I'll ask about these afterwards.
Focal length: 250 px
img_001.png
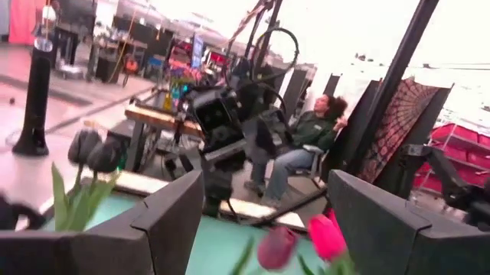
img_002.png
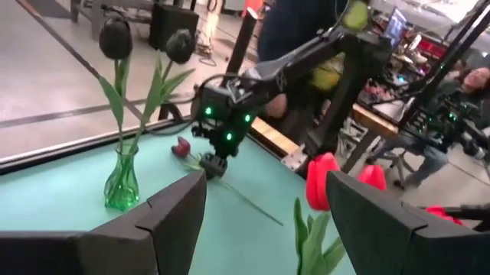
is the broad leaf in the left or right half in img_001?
left
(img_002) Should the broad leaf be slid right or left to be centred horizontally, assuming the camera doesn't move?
right
